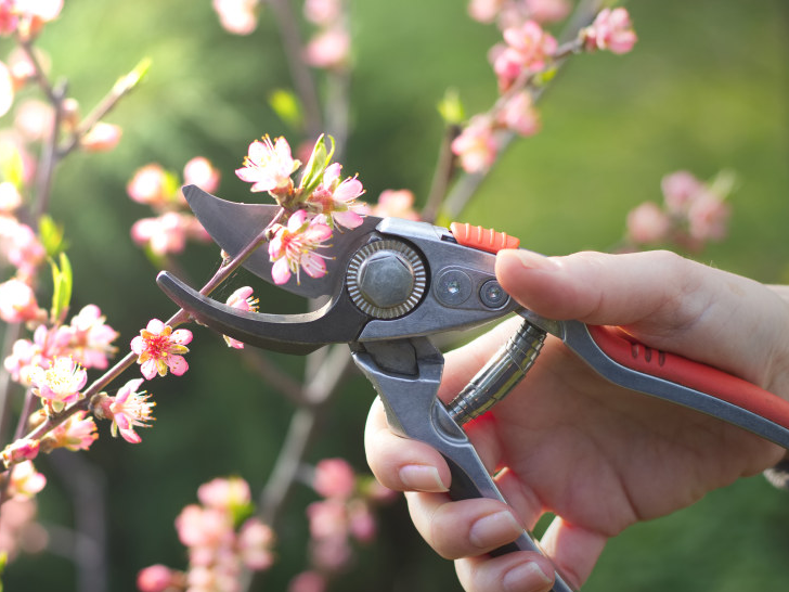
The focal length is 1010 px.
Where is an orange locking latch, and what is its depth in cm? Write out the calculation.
Pixel: (481, 237)
Edge pixels: (449, 228), (517, 246)
Apparent span = sqrt((517 - 449)**2 + (246 - 228)**2) = 70 px
Real span ~ 2.0 cm
Depth = focal length * real span / apparent span = 1010 * 2.0 / 70 = 28.9 cm
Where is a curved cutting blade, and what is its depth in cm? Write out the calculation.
Pixel: (255, 222)
Edge pixels: (183, 194), (344, 270)
Apparent span = sqrt((344 - 183)**2 + (270 - 194)**2) = 178 px
Real span ~ 4.6 cm
Depth = focal length * real span / apparent span = 1010 * 4.6 / 178 = 26.1 cm
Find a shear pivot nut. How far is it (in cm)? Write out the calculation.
Pixel: (386, 279)
Edge pixels: (347, 284), (426, 273)
Apparent span = sqrt((426 - 347)**2 + (284 - 273)**2) = 80 px
Real span ~ 2.2 cm
Depth = focal length * real span / apparent span = 1010 * 2.2 / 80 = 27.8 cm
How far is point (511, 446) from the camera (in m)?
0.351
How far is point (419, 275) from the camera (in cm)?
27.8
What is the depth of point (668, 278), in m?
0.294
